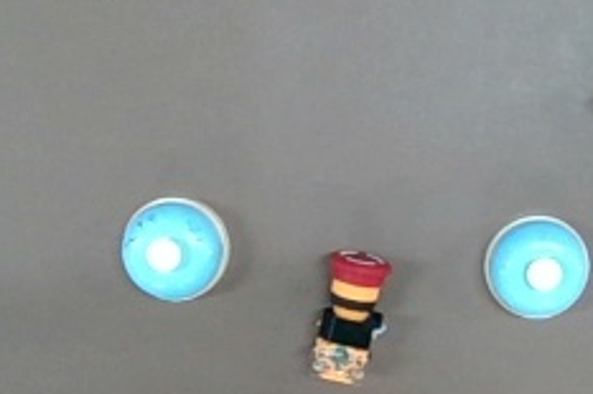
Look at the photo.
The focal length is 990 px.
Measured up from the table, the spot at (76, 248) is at 0.0 centimeters.
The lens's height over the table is 61.2 centimeters.
